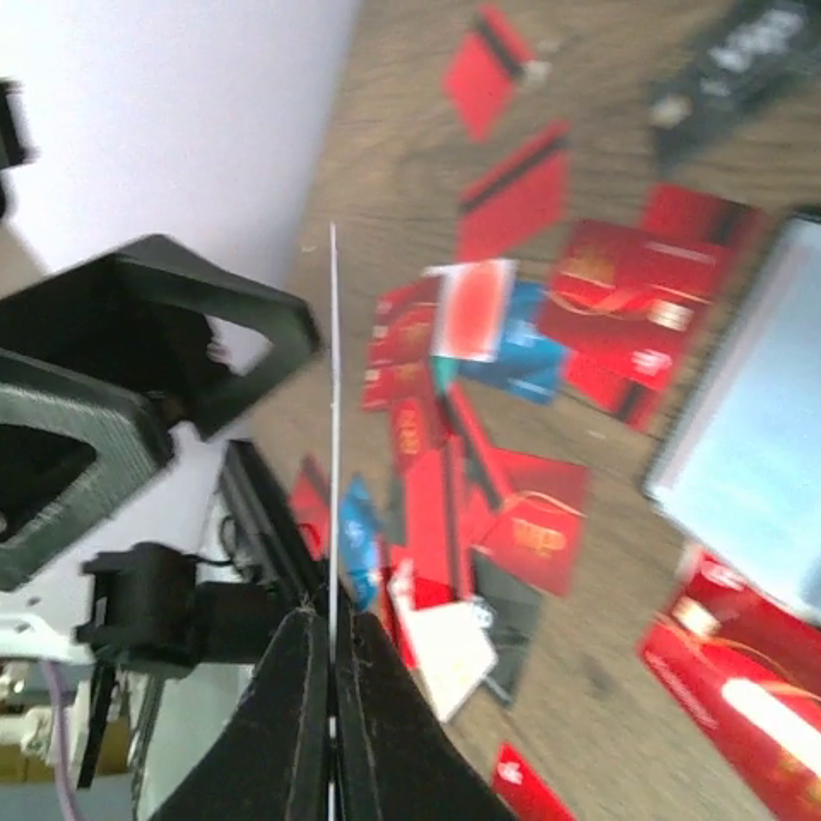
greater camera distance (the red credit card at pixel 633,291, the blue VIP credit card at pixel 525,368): blue VIP credit card
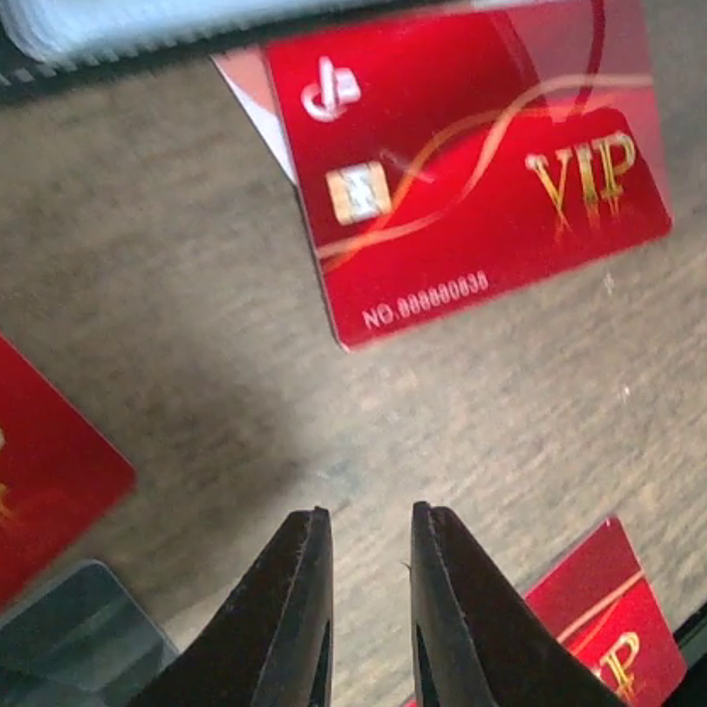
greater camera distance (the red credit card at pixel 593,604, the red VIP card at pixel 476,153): red credit card
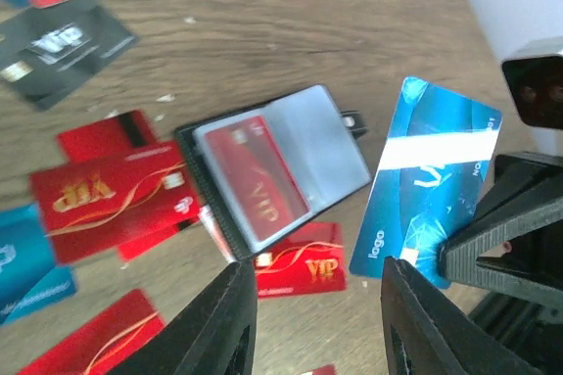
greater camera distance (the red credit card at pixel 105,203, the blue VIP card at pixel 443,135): red credit card
